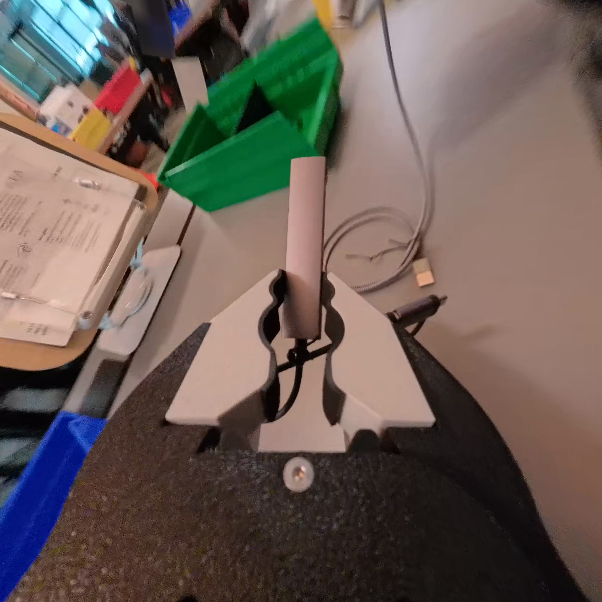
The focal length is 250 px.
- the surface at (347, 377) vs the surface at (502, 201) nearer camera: The surface at (347, 377).
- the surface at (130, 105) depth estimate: 164.1 cm.
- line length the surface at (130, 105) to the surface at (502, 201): 224.9 cm.
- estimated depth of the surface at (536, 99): 24.5 cm.
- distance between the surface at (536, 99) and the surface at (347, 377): 35.0 cm.
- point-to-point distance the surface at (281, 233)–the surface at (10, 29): 732.5 cm.
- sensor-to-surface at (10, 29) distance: 406.5 cm.
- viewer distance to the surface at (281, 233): 36.6 cm.
